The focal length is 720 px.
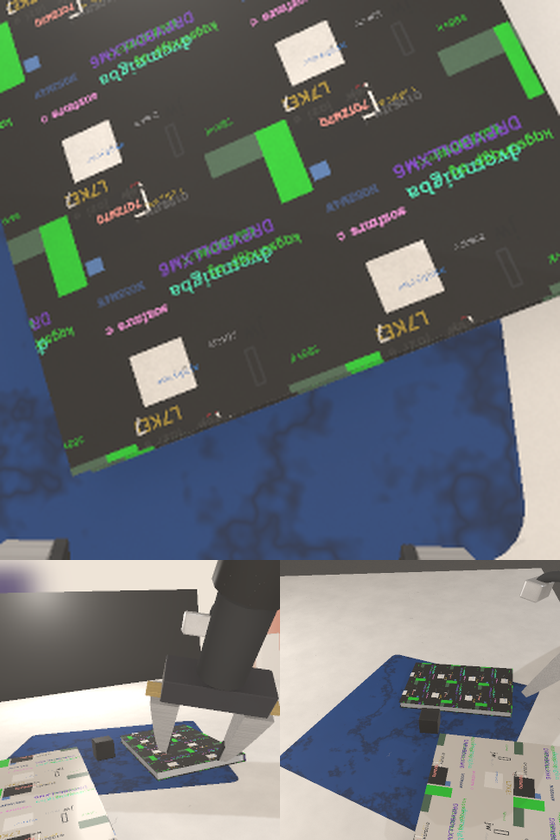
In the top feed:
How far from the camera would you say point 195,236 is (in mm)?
160

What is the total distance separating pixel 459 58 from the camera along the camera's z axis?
15.6 centimetres

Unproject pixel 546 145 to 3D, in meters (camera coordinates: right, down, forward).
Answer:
(0.054, -0.027, 0.150)

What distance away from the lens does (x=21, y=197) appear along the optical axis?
16.9cm

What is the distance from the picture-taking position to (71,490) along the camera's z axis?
6.53 inches

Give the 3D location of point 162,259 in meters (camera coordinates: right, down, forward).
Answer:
(-0.026, -0.005, 0.160)

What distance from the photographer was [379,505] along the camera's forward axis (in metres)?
0.153

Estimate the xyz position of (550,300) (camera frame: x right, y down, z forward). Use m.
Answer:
(0.057, 0.004, 0.155)

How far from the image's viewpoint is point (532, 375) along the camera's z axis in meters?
0.153

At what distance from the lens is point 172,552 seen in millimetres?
159

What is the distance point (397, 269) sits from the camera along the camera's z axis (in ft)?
0.494

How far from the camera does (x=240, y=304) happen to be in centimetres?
15.5
